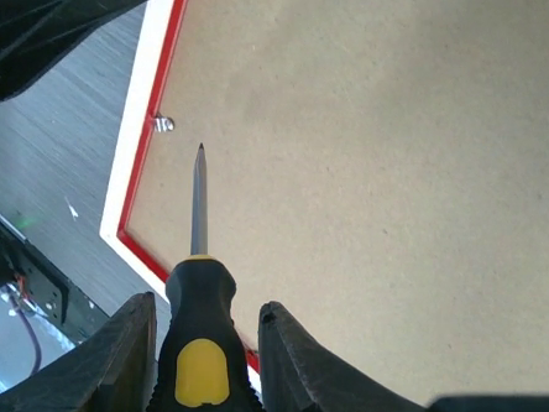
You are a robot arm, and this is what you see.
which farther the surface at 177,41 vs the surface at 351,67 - the surface at 177,41
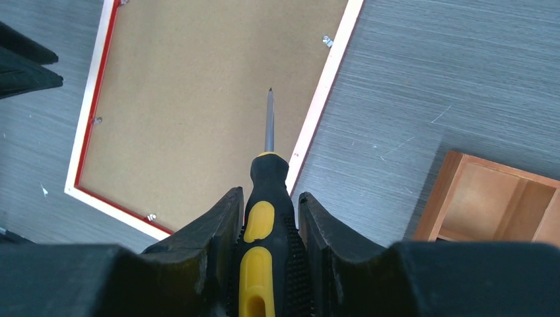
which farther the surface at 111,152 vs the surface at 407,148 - the surface at 111,152
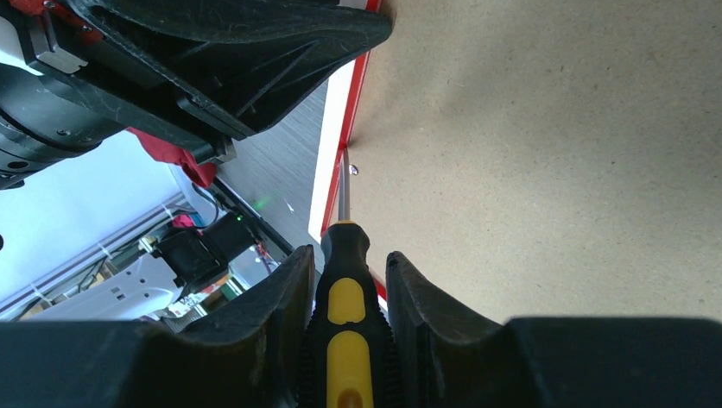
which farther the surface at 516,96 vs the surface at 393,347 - the surface at 516,96
